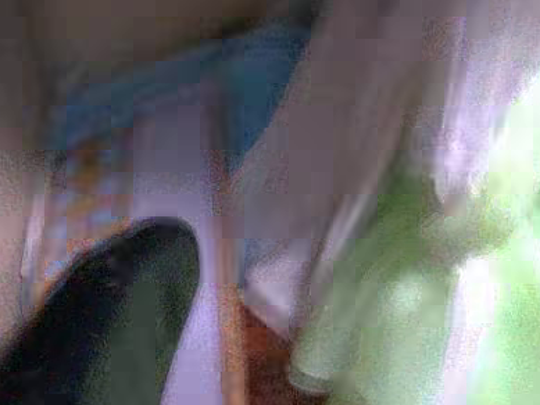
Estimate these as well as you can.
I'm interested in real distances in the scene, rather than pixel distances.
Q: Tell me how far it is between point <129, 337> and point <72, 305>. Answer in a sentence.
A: It comes to 0.3 inches.
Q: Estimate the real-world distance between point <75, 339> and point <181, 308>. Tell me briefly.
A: roughly 1.3 inches
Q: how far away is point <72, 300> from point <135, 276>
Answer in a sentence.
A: That's roughly 0.3 inches.
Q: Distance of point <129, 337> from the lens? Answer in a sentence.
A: Its depth is about 2.9 inches.
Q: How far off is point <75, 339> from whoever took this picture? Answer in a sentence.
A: The camera is 2.6 inches from point <75, 339>.
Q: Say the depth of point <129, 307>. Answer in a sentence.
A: The depth is 2.9 inches.
